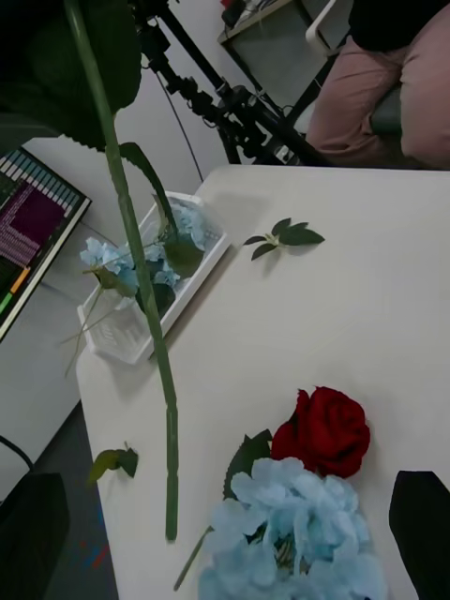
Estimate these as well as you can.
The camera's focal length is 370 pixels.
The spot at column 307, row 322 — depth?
51.6 cm

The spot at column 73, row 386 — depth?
272.9 cm

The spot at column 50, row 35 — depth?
14.4 cm

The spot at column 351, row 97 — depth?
101.8 cm

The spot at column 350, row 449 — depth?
35.1 cm

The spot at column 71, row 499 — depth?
227.2 cm

